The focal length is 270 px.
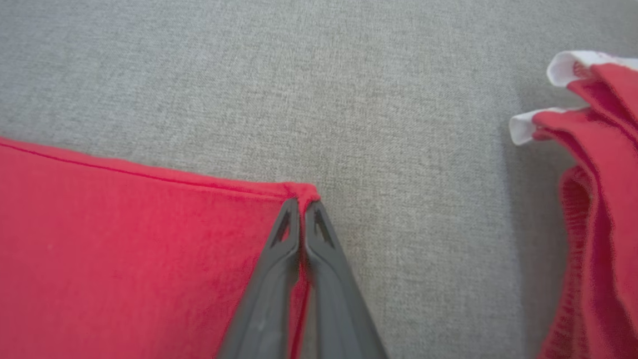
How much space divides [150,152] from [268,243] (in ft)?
0.217

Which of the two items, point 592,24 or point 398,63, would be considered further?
point 592,24

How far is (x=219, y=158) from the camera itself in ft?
0.353

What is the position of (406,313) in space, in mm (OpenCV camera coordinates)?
(30, 46, 94)

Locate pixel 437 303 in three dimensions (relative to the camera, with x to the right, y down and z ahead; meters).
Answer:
(0.041, 0.043, 0.096)

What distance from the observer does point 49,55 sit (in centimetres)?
12.2

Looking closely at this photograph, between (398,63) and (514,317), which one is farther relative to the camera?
(398,63)

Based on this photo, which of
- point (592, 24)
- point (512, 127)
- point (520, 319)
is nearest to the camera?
point (520, 319)

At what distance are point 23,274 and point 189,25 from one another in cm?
12.6

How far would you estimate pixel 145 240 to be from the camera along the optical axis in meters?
0.092

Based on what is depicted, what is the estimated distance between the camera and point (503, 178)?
11.6 cm

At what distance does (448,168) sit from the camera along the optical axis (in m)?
0.115

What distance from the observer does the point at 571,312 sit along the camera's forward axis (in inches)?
3.48

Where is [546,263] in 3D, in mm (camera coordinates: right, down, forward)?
(87, 32, 104)

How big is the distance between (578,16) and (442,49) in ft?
0.399

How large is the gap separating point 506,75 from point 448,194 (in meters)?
0.080

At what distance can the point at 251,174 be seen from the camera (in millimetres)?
106

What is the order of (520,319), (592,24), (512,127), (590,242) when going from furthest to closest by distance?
(592,24)
(512,127)
(520,319)
(590,242)

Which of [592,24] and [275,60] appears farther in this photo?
[592,24]

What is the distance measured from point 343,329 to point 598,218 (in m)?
0.076

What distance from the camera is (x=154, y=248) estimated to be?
0.091m

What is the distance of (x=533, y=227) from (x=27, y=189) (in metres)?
0.195

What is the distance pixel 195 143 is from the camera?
10.9 cm
